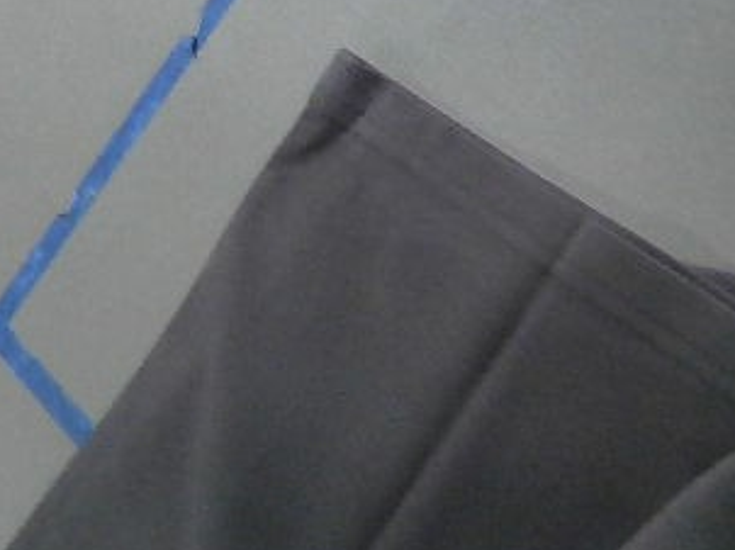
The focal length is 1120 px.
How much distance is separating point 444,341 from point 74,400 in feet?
0.453

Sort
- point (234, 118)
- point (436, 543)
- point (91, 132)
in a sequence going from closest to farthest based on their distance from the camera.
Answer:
1. point (436, 543)
2. point (234, 118)
3. point (91, 132)

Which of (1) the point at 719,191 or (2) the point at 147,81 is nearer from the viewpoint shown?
(1) the point at 719,191

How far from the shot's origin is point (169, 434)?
0.378 meters

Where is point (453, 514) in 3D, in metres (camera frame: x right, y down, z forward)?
(0.025, 0.069, 0.330)

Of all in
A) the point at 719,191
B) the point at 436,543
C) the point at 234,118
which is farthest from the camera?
the point at 234,118

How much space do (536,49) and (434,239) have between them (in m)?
0.067

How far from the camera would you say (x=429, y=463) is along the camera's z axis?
336 mm

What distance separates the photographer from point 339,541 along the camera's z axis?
34.5 cm

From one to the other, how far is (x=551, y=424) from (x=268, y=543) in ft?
0.318

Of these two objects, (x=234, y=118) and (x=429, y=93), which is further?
(x=234, y=118)

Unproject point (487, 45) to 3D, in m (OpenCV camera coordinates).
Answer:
(0.038, -0.073, 0.351)

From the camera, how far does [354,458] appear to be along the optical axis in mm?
347

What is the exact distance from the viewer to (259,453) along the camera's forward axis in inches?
14.23

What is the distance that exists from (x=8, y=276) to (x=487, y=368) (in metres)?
0.191

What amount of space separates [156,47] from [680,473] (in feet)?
0.773

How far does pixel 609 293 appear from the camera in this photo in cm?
31.9

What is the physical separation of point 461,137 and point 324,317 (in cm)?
7.1

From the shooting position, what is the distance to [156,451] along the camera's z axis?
0.379 meters

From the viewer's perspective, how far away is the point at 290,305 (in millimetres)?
365

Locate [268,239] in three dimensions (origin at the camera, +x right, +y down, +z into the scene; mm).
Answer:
(-32, -12, 373)

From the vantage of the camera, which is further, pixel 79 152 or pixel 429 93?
pixel 79 152

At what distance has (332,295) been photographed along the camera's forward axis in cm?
35.9
